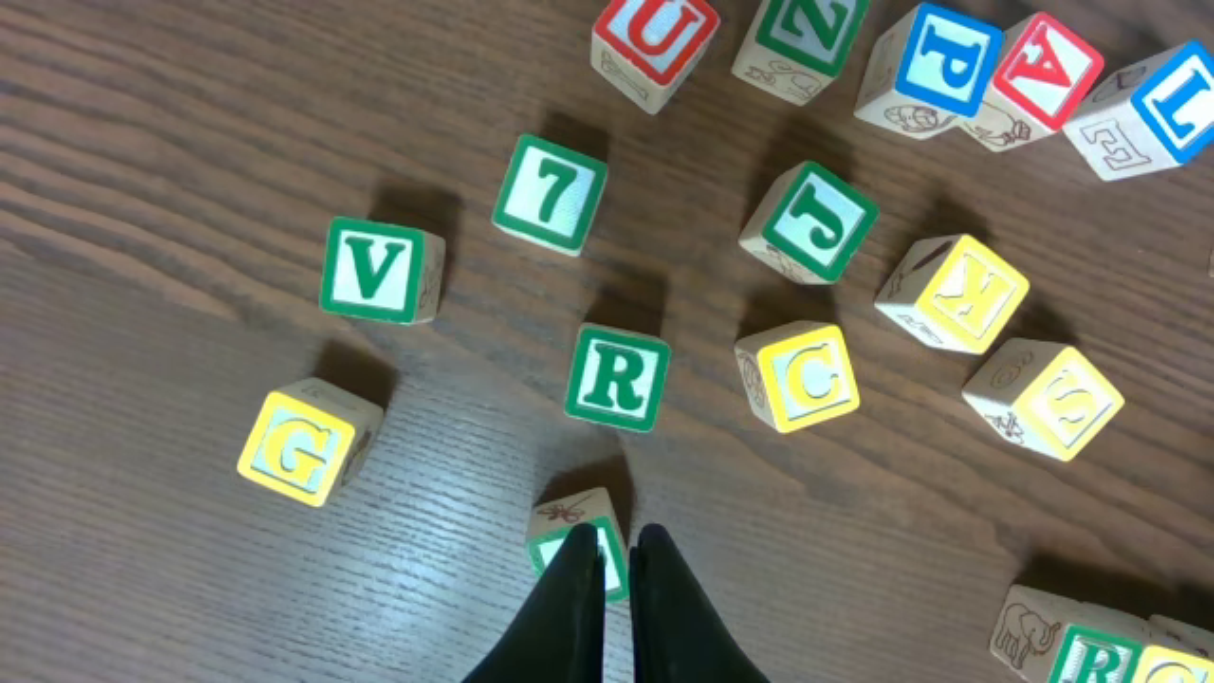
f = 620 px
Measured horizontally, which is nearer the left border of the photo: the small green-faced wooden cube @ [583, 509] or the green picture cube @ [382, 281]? The green picture cube.
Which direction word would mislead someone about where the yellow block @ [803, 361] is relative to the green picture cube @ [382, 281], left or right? Left.
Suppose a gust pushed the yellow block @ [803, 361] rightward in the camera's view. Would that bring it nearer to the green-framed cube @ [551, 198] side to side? No.
